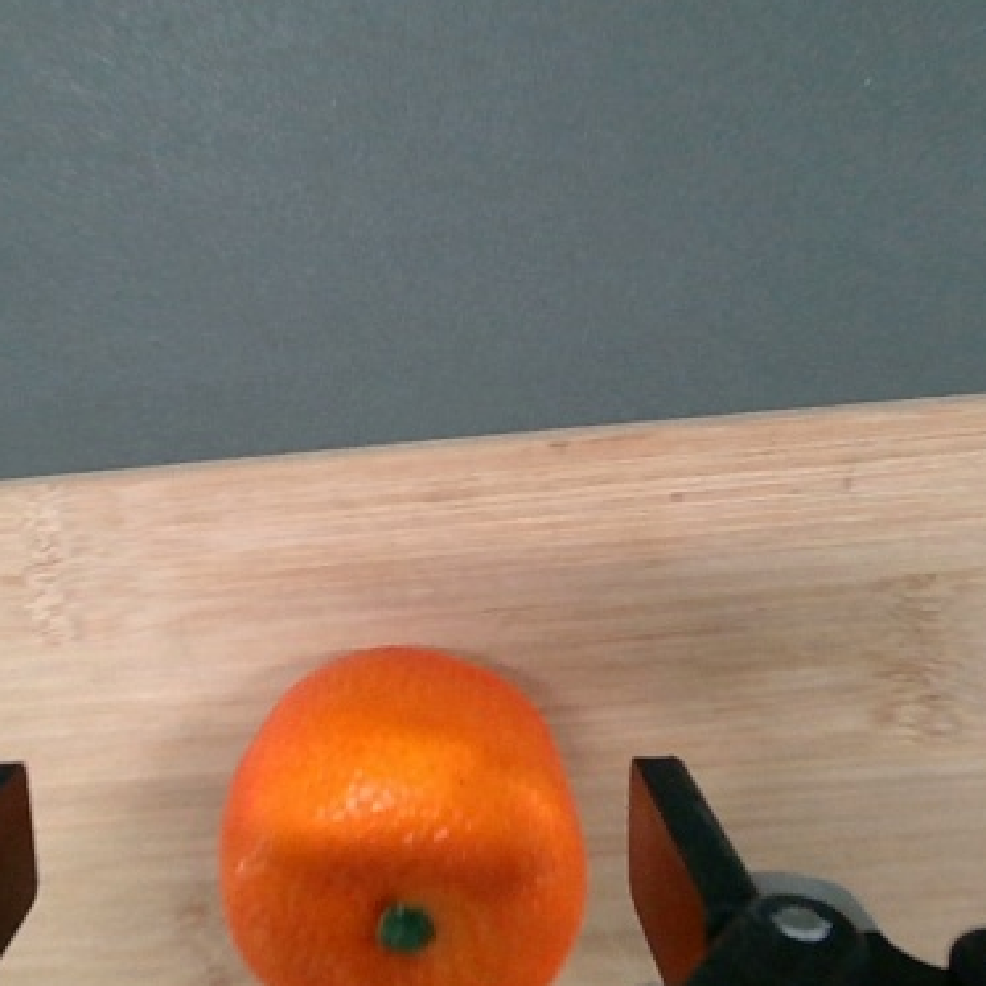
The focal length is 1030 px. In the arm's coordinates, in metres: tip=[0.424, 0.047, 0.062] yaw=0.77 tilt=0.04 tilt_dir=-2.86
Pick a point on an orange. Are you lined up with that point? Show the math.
Orange: at (400, 826)
Spot straight below the gripper: (338, 811)
Offset right in the image ≈ 0.011 m
Offset up in the image ≈ -0.002 m
Image right, in the arm's axes = (cos(yaw), sin(yaw)) = (cos(0.77), sin(0.77)) = (0.718, 0.696)
Image up, in the arm's axes = (-sin(yaw), cos(yaw)) = (-0.696, 0.718)
Move = offset right × image right + offset up × image up = 0.011 × (0.718, 0.696) + (-0.002) × (-0.696, 0.718) = (0.009, 0.006) m
Goal = tip + move = (0.424, 0.047) + (0.009, 0.006) = (0.433, 0.053) m
Distance to move = √(0.009² + 0.006²) = 0.011 m
Lined up (within 0.02 m)? 0.011 < 0.02, so yes
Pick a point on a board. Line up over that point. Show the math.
Board: at (894, 619)
Spot straight below the gripper: (338, 811)
Offset right in the image ≈ 0.113 m
Offset up in the image ≈ 0.019 m
Image right, in the arm's axes = (cos(yaw), sin(yaw)) = (cos(0.77), sin(0.77)) = (0.718, 0.696)
Image up, in the arm's axes = (-sin(yaw), cos(yaw)) = (-0.696, 0.718)
Move = offset right × image right + offset up × image up = 0.113 × (0.718, 0.696) + 0.019 × (-0.696, 0.718) = (0.068, 0.092) m
Goal = tip + move = (0.424, 0.047) + (0.068, 0.092) = (0.492, 0.139) m
Distance to move = √(0.068² + 0.092²) = 0.114 m
Lined up before the move (within 0.02 m)? 0.114 ≥ 0.02, so no
